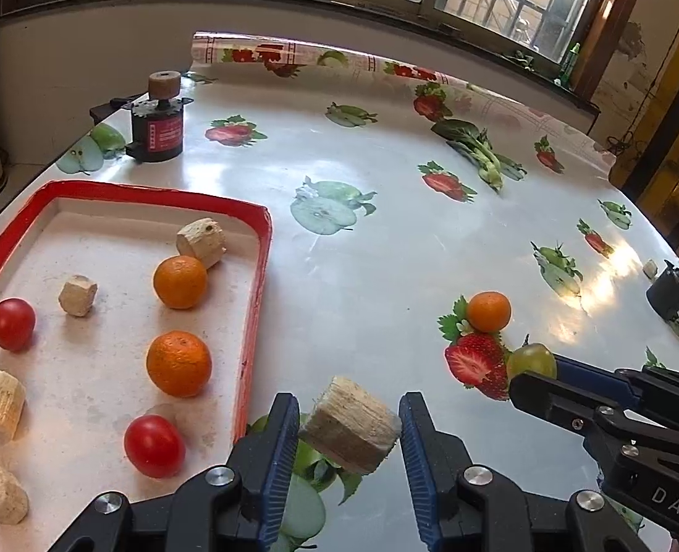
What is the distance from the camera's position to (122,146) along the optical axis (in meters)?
0.354

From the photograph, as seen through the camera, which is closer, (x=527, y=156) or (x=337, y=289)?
(x=337, y=289)

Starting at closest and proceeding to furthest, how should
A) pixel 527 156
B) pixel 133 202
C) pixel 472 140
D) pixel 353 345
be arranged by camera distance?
1. pixel 353 345
2. pixel 133 202
3. pixel 472 140
4. pixel 527 156

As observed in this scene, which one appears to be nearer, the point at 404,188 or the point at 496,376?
the point at 496,376

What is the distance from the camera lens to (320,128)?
483mm

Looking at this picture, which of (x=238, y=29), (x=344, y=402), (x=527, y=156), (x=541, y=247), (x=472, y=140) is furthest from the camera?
(x=238, y=29)

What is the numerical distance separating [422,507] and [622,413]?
10.2 cm

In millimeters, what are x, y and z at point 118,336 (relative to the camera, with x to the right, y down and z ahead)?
(-137, 35, 205)

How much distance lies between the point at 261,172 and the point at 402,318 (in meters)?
0.209

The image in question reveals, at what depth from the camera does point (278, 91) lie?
0.557m

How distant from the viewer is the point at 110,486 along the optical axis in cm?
14.3

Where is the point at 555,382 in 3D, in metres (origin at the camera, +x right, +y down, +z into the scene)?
(0.095, 0.045, 0.143)

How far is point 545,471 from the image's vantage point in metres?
0.207

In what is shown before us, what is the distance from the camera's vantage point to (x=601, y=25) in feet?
3.083

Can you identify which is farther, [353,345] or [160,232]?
[160,232]

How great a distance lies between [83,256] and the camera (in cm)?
23.8

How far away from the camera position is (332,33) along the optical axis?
1.150m

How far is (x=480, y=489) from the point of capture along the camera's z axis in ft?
0.230

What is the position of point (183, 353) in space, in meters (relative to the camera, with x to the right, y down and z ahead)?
(-0.079, 0.038, 0.178)

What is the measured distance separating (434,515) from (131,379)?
0.185 meters

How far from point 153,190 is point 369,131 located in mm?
336

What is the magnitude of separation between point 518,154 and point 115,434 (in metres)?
0.717

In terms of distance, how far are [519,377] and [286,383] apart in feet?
0.430
